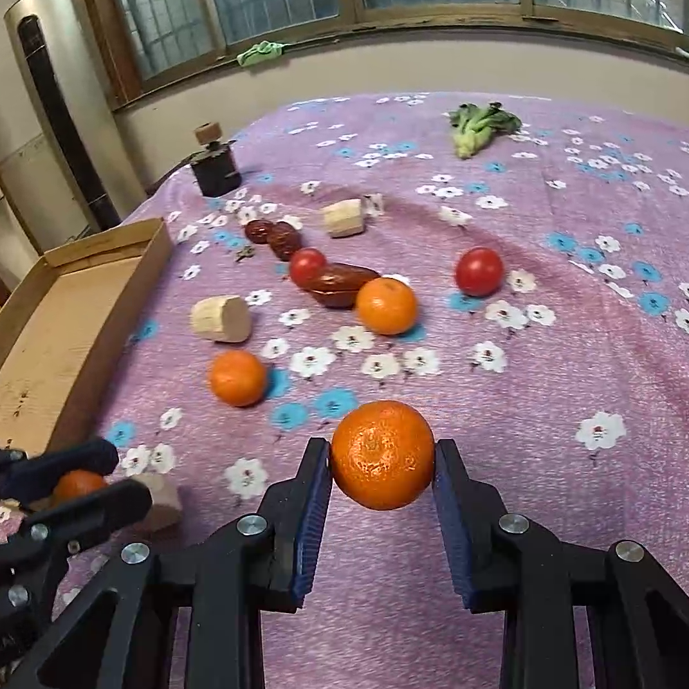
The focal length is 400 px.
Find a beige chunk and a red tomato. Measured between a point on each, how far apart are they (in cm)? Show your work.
Beige chunk: at (216, 318), depth ≈ 23.5 cm
Red tomato: at (481, 269), depth ≈ 23.7 cm
Gap in the image plane ≈ 16.8 cm
Depth gap = 23.7 − 23.5 = 0.2 cm
Straight-line distance = √(gap in the image plane² + depth gap²) = √(16.8² + 0.2²) = 16.8 cm
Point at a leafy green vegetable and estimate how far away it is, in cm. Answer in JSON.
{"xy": [473, 123], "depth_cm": 42.1}
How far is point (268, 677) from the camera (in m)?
0.12
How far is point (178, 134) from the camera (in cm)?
155.5
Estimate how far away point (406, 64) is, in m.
1.08
